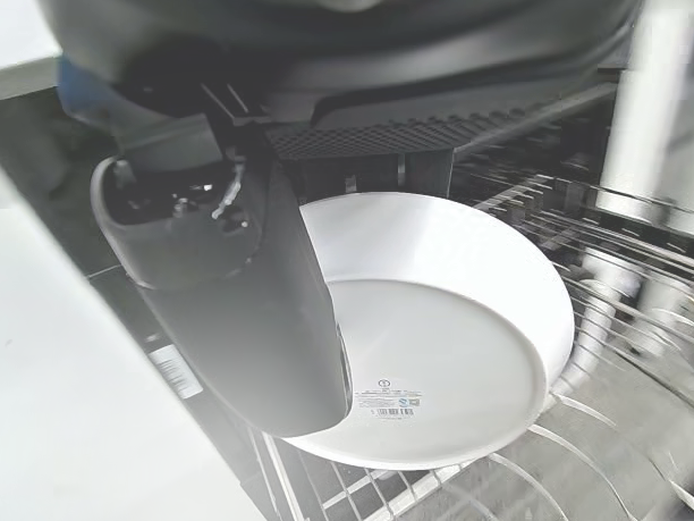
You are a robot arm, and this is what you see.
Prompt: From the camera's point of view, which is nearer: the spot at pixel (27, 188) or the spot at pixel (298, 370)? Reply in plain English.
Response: For the spot at pixel (27, 188) versus the spot at pixel (298, 370), closer to the camera is the spot at pixel (298, 370).

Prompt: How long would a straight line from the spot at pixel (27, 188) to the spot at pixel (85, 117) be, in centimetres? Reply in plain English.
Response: The spot at pixel (27, 188) and the spot at pixel (85, 117) are 16.0 centimeters apart.

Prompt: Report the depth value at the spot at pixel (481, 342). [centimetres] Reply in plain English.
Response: Relative to the camera, the spot at pixel (481, 342) sits at a depth of 12.3 centimeters.

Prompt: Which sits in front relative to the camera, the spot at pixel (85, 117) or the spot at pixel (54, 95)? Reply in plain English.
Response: Of the spot at pixel (85, 117) and the spot at pixel (54, 95), nearest the camera position is the spot at pixel (85, 117).

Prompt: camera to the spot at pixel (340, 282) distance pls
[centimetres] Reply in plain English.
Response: The depth of the spot at pixel (340, 282) is 10.6 centimeters.

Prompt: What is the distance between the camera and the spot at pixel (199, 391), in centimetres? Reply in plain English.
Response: The distance between the lens and the spot at pixel (199, 391) is 25.5 centimeters.

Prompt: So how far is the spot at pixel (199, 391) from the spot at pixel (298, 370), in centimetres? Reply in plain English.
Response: The vector from the spot at pixel (199, 391) to the spot at pixel (298, 370) has a length of 22.4 centimeters.

